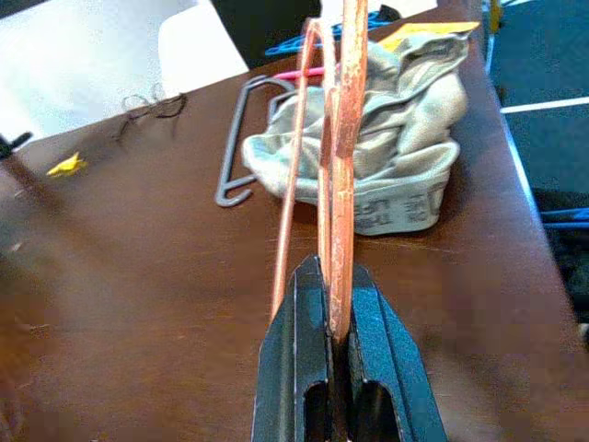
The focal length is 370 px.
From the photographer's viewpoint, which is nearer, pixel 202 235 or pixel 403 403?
pixel 403 403

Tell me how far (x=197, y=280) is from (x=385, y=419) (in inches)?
10.12

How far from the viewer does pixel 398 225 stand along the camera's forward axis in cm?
25.1

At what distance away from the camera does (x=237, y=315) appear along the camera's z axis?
0.859 ft

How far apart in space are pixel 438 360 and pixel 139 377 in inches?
7.77

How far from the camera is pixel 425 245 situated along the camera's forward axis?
0.247 m

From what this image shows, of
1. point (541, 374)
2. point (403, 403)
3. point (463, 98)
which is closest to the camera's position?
point (403, 403)

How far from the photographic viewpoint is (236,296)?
275 mm

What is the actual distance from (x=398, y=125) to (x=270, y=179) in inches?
4.02

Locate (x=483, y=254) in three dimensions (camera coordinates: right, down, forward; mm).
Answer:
(113, 22, 226)

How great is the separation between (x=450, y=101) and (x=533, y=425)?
0.592ft

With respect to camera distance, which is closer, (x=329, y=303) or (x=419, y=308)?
(x=329, y=303)

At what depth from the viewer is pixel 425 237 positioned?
25.1 cm

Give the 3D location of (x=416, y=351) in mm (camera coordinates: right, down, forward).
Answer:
(24, 26, 74)

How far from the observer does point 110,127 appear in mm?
792

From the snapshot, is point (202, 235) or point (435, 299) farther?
point (202, 235)

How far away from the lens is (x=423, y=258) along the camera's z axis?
0.788ft

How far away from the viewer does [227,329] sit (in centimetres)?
25.7

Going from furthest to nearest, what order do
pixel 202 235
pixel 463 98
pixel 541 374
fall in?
pixel 202 235 > pixel 463 98 > pixel 541 374

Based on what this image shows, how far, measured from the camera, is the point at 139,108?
818 mm

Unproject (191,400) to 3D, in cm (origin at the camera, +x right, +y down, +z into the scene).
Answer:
(-6.4, 11.2, 23.2)

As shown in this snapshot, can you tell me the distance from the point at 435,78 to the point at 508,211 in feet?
0.335

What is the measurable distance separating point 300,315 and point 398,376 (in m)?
0.021
